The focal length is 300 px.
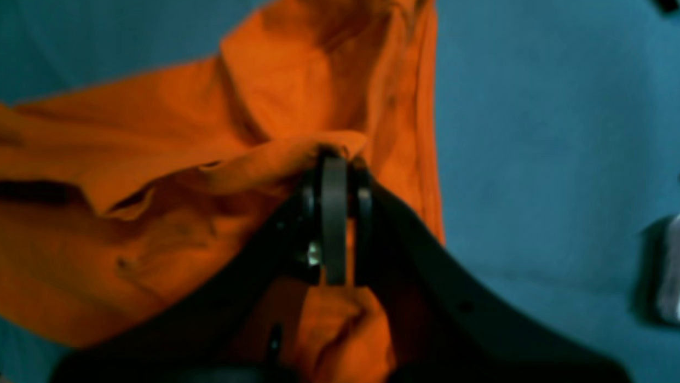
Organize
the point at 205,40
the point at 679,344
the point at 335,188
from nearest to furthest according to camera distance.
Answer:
the point at 335,188
the point at 679,344
the point at 205,40

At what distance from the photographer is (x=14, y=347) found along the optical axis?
208 millimetres

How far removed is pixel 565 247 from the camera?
145mm

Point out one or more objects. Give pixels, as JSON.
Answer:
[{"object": "t-shirt", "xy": [158, 161]}]

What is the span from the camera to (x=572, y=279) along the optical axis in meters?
0.14

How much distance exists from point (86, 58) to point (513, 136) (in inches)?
11.14

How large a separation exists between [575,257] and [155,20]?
288 millimetres

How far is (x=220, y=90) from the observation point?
16.0 centimetres

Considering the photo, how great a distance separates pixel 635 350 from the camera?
0.14m

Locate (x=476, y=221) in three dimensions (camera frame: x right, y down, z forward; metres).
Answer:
(0.070, 0.016, 0.154)

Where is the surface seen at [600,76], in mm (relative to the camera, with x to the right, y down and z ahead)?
(131, -58, 147)

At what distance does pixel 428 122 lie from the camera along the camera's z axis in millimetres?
151

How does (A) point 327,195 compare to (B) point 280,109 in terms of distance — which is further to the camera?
(B) point 280,109

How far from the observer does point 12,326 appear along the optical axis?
20.6 cm

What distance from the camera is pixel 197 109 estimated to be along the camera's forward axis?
162mm

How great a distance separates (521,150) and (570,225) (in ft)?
0.14

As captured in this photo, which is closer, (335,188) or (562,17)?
(335,188)

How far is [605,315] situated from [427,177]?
0.352 ft
